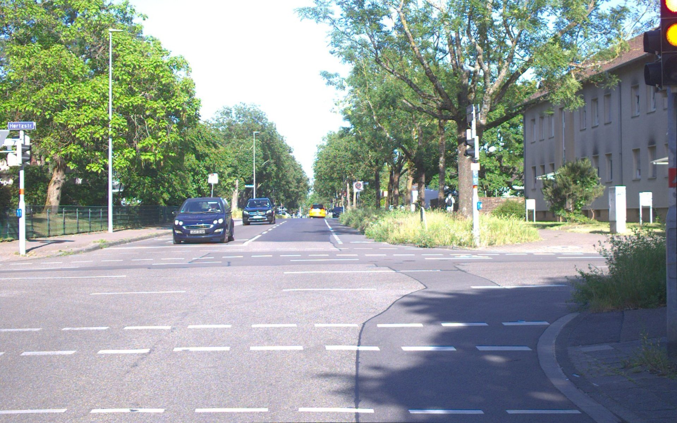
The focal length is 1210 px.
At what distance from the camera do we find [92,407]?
848cm

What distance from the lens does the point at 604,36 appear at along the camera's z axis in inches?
1603

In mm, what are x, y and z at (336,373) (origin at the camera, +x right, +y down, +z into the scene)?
(3, 1374, 10076)

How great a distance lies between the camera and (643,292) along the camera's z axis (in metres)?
14.0

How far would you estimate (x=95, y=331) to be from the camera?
13336mm

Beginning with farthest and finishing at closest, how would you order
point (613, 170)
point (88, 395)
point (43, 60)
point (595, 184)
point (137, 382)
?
point (613, 170)
point (43, 60)
point (595, 184)
point (137, 382)
point (88, 395)

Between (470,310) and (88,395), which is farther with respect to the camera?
(470,310)

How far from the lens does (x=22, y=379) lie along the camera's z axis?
9.87 metres

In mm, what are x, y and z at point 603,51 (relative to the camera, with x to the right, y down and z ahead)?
(8294, -4814, 37528)

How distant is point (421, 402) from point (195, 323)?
5518mm

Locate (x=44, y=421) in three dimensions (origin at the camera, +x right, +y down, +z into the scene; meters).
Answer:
(-1.91, 1.39, 7.90)

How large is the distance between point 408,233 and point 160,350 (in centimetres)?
2526

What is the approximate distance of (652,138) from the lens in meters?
52.1

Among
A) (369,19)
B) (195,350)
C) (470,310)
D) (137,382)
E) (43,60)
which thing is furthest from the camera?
(43,60)

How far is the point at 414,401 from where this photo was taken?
875cm

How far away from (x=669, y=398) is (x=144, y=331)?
6.29m

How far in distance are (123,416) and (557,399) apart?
3.15 metres

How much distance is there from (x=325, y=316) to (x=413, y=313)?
110 centimetres

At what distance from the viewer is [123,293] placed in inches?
737

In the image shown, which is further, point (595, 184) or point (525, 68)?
point (595, 184)

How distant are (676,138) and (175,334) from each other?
1565 inches

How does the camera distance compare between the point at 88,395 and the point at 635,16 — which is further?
the point at 635,16

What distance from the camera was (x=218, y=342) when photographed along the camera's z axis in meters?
12.0
